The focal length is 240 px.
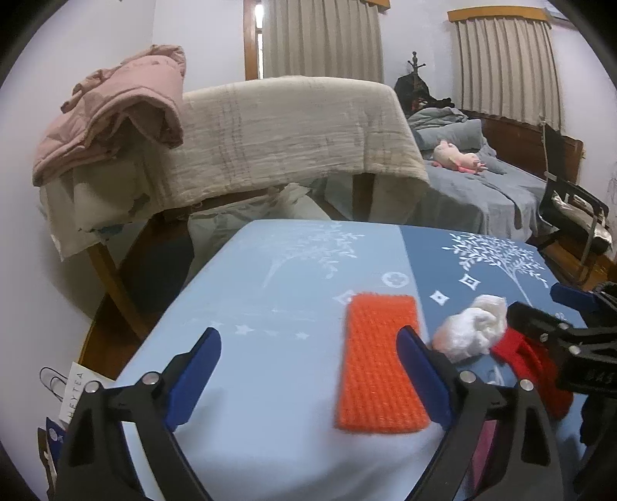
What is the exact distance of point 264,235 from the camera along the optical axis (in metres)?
0.378

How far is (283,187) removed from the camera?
217.4 cm

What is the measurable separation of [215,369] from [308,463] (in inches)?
4.40

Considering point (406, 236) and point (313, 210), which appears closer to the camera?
point (406, 236)

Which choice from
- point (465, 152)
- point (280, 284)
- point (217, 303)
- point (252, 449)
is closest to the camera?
point (252, 449)

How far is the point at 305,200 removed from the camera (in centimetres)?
193.3

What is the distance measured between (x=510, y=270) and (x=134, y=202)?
718 mm

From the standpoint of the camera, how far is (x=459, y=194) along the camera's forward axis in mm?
743

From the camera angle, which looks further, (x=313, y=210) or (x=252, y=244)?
(x=313, y=210)

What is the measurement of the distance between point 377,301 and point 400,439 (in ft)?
0.427

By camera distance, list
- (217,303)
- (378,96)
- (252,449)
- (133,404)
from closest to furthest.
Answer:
(133,404) → (252,449) → (217,303) → (378,96)

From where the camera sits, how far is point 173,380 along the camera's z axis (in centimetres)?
6.7

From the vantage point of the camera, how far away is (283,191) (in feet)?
6.871

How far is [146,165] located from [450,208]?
38.99 inches

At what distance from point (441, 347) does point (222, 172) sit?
1.749 ft

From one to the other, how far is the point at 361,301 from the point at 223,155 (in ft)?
1.488

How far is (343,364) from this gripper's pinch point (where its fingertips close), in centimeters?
7.7

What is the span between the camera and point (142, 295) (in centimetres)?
100.6

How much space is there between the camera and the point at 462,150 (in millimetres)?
1254

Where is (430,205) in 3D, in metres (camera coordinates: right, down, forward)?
(0.516, -0.241, 0.883)

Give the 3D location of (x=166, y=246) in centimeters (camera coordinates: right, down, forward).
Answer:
(-100.1, -11.1, 144.1)

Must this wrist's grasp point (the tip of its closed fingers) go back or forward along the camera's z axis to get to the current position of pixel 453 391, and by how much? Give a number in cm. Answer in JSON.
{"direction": "back", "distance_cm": 7.1}

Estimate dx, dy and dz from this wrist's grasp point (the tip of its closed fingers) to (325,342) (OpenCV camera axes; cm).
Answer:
(1.5, 3.7, 7.2)

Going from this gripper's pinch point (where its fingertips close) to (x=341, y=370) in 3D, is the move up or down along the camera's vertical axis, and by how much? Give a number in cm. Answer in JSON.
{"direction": "down", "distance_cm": 5.3}

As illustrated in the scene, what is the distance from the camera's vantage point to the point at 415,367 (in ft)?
0.283

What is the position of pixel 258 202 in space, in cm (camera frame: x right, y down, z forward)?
(-42.3, -50.7, 192.1)
